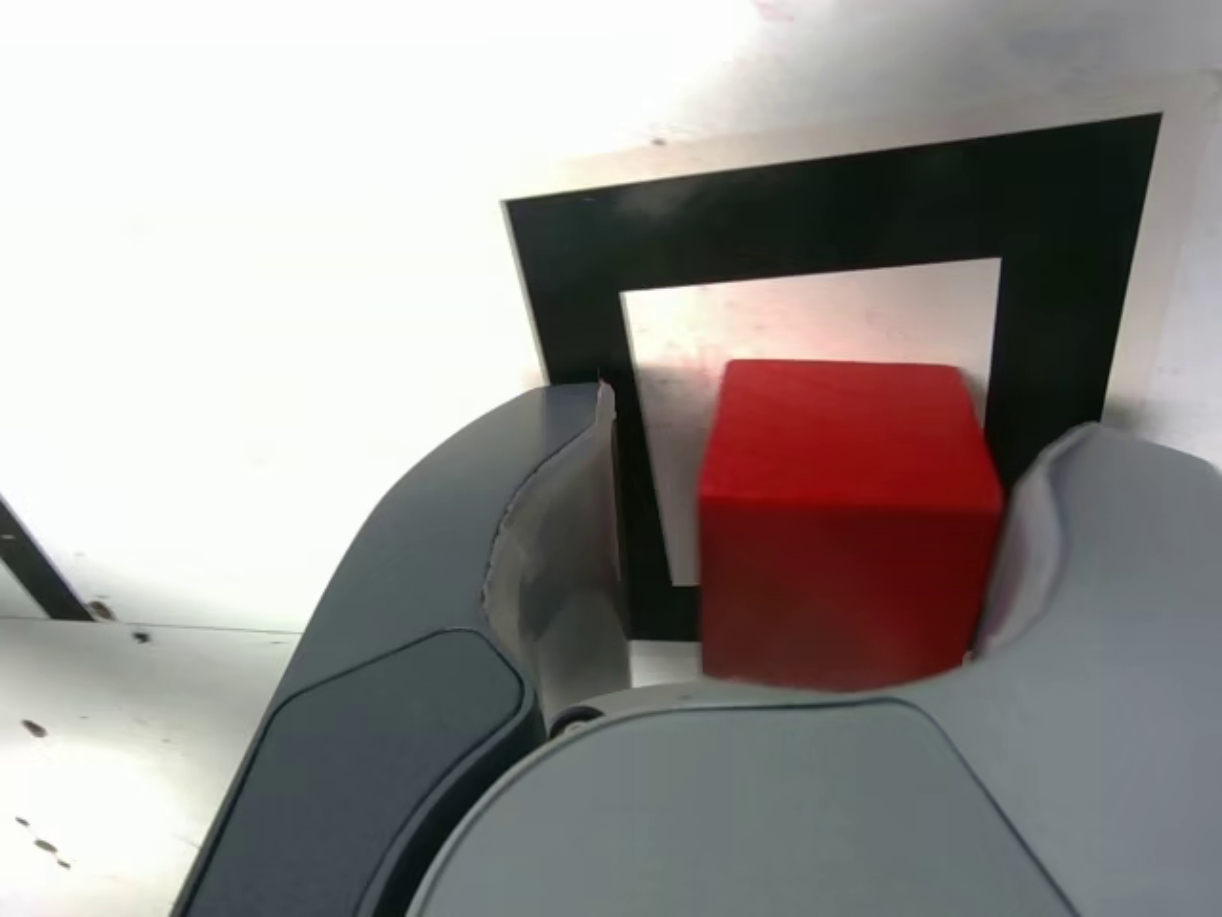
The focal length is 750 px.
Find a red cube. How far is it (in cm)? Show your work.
Position in the image: (850, 491)
Edge pixels: (699, 526), (997, 526)
Size in the image = 997 - 699 = 298 px
Physical size ≈ 3.8 cm
Depth = focal length × physical size / size in the image = 750 × 3.8 / 298 = 9.6 cm
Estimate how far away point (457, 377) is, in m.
0.150
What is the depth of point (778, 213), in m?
0.119
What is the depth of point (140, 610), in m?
0.224
